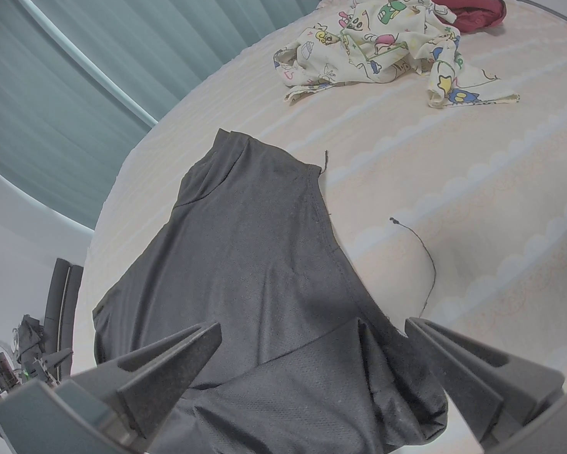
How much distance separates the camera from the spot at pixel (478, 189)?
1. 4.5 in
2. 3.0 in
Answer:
1. 4.5 in
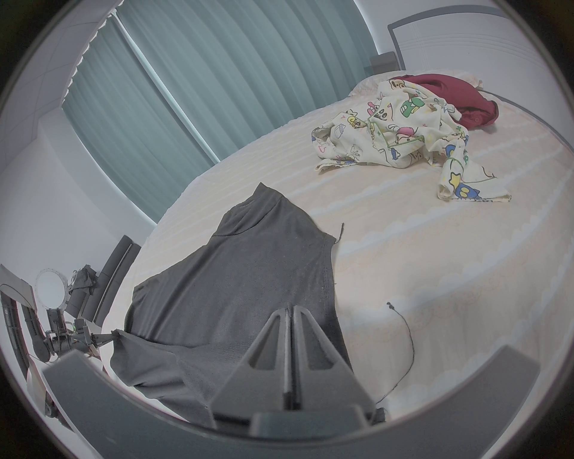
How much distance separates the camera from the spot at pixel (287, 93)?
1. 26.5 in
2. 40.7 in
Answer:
2. 40.7 in
